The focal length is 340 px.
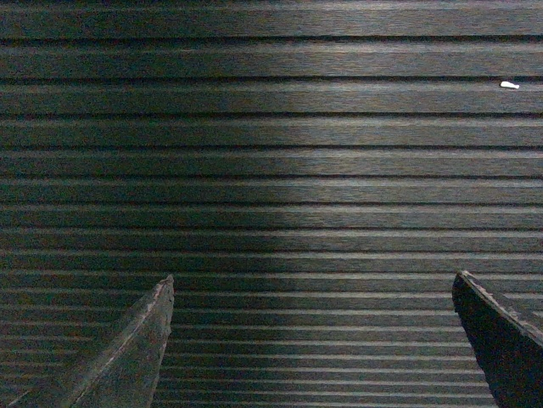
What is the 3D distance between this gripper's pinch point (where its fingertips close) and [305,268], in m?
0.205

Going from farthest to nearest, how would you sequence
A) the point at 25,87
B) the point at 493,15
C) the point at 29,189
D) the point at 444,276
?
the point at 444,276, the point at 29,189, the point at 25,87, the point at 493,15

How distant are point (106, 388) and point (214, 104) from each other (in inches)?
7.73

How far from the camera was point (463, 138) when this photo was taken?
0.792ft

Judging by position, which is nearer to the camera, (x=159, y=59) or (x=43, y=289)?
(x=159, y=59)

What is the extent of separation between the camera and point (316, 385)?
387mm

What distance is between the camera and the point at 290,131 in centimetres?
24.1

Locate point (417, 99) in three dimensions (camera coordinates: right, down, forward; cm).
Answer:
(9.5, -7.5, 22.9)

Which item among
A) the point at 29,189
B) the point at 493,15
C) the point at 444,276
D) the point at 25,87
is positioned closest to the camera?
the point at 493,15

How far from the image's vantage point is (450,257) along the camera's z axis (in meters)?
0.296

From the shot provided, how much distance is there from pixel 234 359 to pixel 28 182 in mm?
258

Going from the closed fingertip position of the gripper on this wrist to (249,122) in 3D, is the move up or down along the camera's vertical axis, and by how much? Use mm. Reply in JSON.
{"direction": "up", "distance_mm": 85}

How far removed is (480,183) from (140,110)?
259 mm

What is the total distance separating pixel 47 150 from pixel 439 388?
459 mm

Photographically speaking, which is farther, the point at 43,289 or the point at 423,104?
the point at 43,289

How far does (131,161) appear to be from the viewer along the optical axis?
25.4cm

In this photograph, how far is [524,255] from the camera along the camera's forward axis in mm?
292

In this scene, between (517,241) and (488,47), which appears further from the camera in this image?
(517,241)

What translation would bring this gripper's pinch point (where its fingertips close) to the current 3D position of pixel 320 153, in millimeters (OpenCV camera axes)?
(22, -65, 148)

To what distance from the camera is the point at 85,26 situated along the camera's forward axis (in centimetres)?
21.0

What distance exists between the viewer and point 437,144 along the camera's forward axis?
24.4cm

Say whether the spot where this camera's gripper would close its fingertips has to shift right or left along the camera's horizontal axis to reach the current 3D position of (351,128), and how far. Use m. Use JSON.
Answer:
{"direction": "right", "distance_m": 0.043}

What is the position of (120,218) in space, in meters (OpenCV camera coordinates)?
(-0.130, 0.007, 0.279)

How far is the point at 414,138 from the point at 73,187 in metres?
0.263

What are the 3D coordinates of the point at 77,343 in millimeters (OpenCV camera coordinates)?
(-214, 142, 361)

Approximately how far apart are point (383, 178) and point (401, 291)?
118 millimetres

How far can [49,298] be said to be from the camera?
0.322 metres
